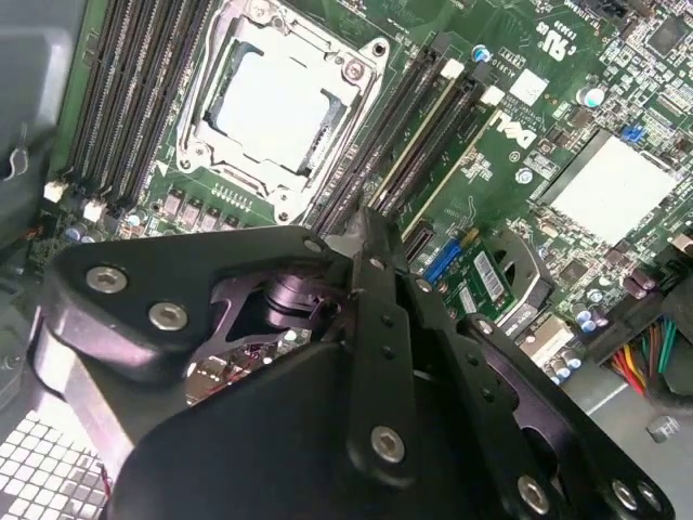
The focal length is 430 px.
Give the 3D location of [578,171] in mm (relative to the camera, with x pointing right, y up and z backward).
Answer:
(110, 40, -200)

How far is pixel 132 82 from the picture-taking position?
198 millimetres

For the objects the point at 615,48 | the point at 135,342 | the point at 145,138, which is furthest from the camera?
the point at 145,138

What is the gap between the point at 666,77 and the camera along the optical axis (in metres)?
0.19

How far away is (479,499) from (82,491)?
399 millimetres

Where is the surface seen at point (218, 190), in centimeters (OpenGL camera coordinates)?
(-6.6, 3.5, -22.4)

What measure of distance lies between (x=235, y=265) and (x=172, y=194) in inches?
5.73

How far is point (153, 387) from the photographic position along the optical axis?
0.07m

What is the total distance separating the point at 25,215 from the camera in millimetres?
226

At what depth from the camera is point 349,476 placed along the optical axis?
0.06 meters

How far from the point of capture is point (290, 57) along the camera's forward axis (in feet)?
0.61

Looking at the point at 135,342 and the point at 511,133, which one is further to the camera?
the point at 511,133

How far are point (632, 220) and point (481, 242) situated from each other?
0.252 ft

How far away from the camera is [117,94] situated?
0.20 m

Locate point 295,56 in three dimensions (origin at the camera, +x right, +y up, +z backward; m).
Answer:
(-0.022, 0.087, -0.185)

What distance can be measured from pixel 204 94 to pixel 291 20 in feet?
0.17

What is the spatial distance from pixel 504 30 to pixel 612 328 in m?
0.17

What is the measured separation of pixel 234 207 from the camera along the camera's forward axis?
0.749 ft

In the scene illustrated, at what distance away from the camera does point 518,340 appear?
0.867 ft

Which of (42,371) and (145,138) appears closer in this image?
(42,371)

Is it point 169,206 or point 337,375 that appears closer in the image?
point 337,375

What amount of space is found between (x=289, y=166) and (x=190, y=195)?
0.06m

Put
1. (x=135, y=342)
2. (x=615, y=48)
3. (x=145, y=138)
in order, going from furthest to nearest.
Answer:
(x=145, y=138) > (x=615, y=48) > (x=135, y=342)
